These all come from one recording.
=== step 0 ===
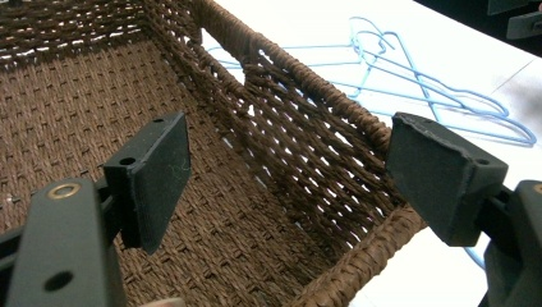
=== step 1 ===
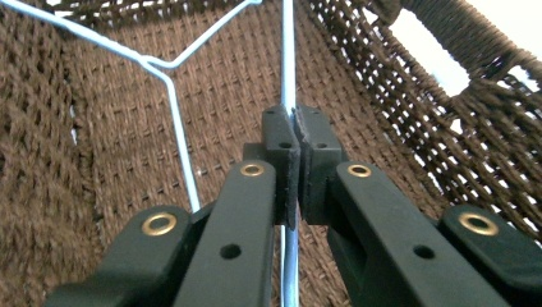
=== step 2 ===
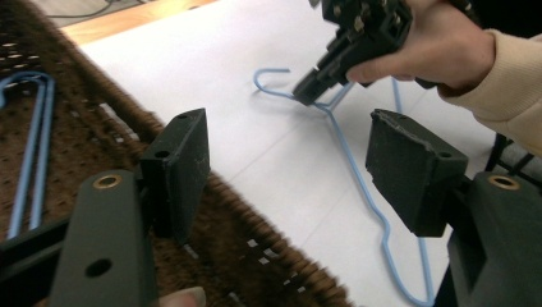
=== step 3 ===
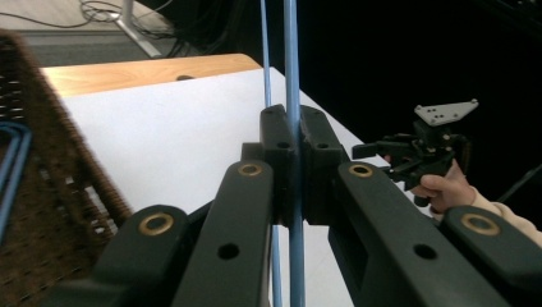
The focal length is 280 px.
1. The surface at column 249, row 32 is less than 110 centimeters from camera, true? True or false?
false
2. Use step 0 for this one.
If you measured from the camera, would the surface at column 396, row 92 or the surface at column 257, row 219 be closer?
the surface at column 257, row 219
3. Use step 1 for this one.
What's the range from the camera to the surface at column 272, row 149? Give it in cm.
8.7 centimeters
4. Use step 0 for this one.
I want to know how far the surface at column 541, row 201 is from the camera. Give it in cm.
6.1 centimeters
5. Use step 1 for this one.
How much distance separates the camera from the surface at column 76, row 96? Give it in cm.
22.1 centimeters
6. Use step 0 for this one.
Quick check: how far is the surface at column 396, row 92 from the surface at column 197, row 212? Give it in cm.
29.4 centimeters
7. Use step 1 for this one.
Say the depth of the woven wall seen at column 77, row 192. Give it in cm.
17.6 centimeters
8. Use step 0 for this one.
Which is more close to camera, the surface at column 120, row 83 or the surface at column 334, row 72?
the surface at column 120, row 83
